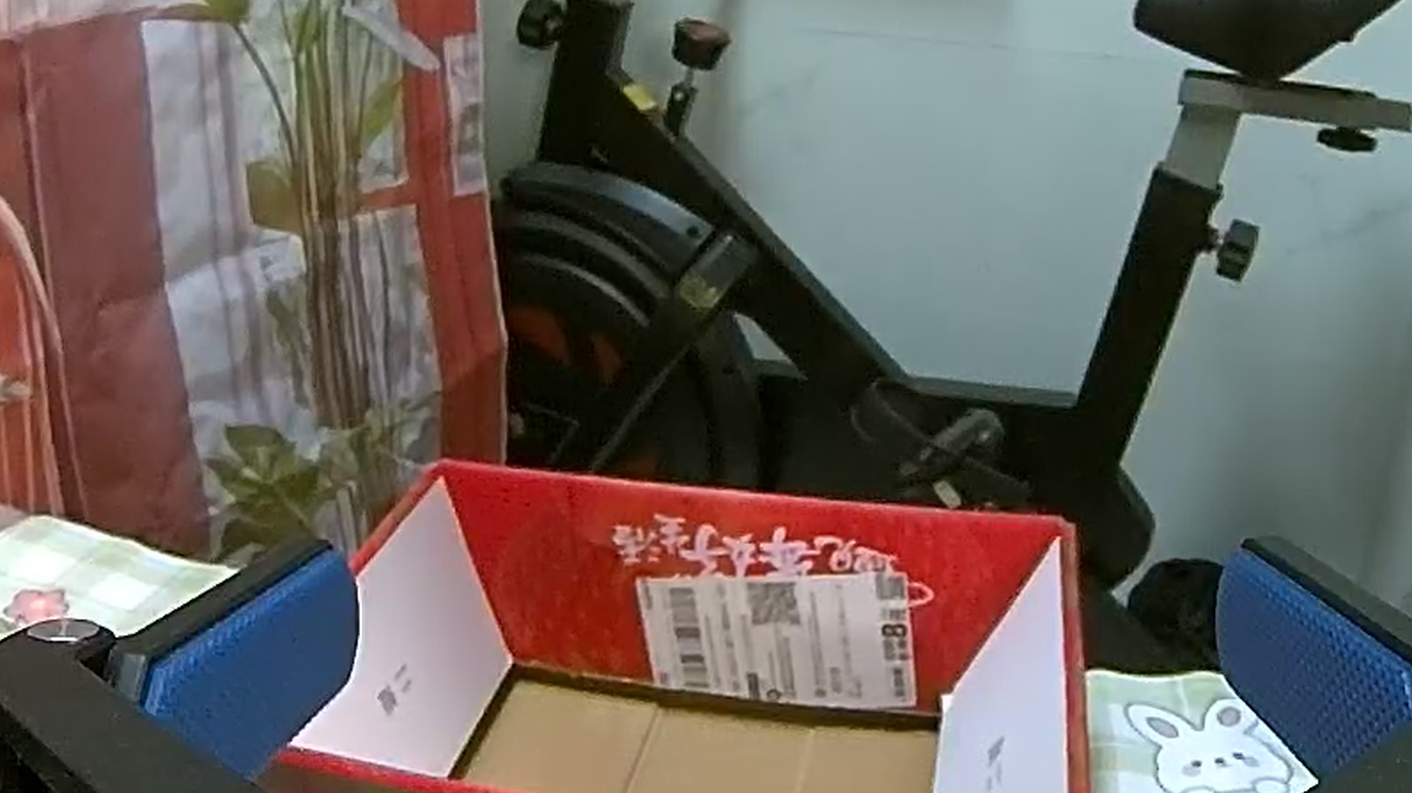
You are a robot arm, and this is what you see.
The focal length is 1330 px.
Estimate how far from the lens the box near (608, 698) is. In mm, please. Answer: 646 millimetres
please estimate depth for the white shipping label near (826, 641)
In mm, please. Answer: 622 millimetres
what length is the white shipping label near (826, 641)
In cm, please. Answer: 13.2 centimetres
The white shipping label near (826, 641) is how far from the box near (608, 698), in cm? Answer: 12.0 centimetres
